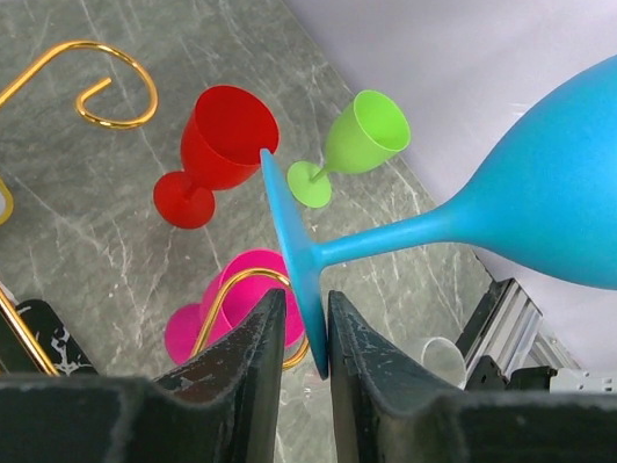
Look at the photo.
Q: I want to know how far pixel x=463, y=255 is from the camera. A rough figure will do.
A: 79 cm
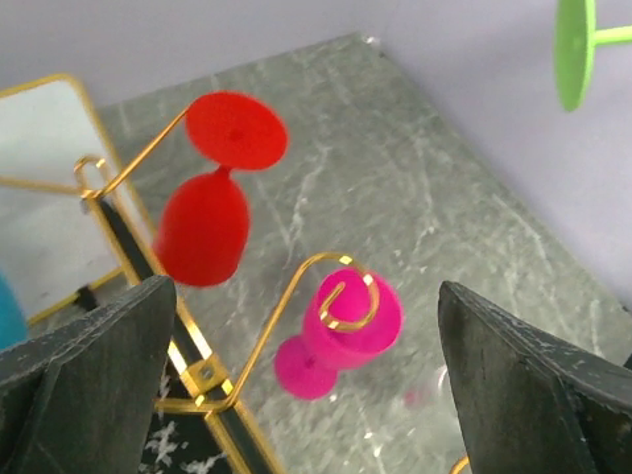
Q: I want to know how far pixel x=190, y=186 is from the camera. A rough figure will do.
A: 42 cm
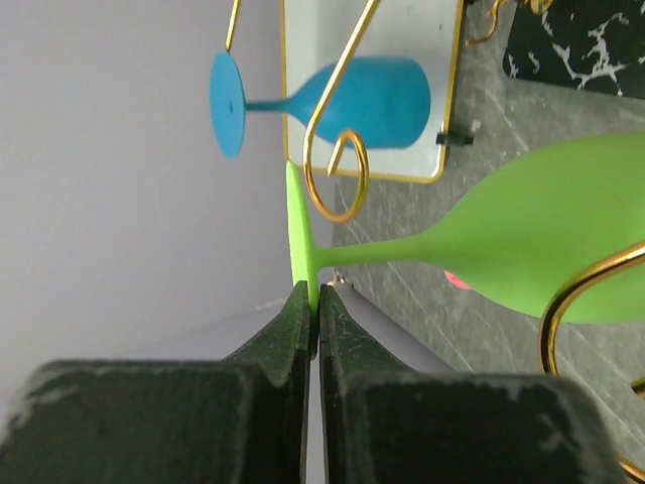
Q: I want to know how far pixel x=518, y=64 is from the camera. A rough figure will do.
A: 37 cm
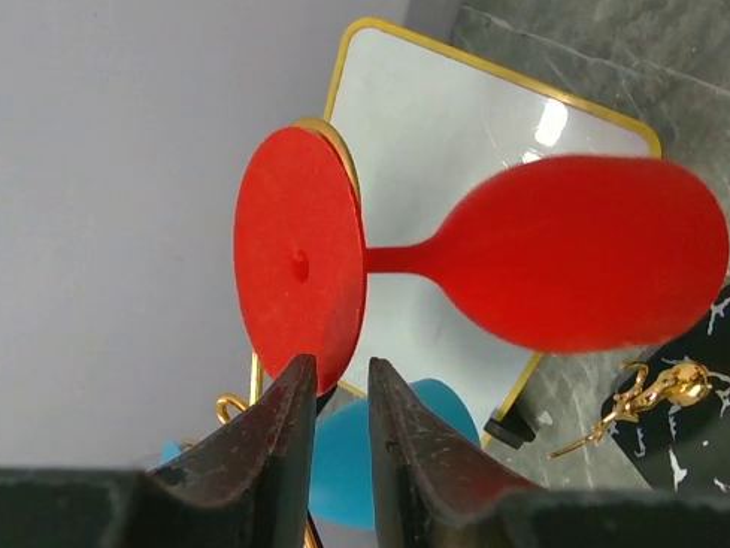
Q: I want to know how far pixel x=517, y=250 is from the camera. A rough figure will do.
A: 16 cm
